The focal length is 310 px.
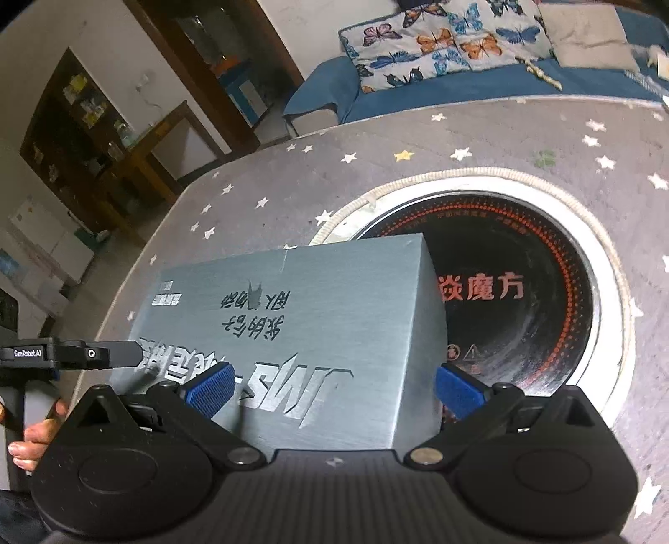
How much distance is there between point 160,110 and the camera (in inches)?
76.69

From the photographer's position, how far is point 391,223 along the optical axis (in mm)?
294

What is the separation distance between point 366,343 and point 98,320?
2.802 m

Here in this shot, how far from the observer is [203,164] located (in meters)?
2.443

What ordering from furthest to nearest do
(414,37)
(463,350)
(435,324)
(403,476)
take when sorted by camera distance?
(414,37) → (463,350) → (435,324) → (403,476)

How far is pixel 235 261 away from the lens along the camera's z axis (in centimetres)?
23.4

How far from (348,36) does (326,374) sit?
1810mm

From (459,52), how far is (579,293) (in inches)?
62.05

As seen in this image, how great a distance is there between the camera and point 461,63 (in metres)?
1.129

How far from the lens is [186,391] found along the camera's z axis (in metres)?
0.093

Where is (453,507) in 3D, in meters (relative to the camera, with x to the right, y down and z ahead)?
(0.020, 0.036, 0.039)

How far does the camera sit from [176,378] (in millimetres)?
193

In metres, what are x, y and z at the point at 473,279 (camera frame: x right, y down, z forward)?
(0.107, -0.007, 0.222)

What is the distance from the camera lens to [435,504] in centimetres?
4.1

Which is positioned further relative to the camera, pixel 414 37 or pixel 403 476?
pixel 414 37

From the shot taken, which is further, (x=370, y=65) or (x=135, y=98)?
(x=135, y=98)

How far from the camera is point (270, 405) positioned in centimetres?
15.0

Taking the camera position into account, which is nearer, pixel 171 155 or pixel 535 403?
pixel 535 403

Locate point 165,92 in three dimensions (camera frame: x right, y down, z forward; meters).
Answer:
(-1.311, -1.540, 1.807)

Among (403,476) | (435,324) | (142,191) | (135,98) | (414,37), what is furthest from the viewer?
(142,191)

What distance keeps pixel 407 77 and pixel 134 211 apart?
3.470 meters

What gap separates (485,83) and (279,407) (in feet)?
4.762

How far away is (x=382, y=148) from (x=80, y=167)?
4385mm
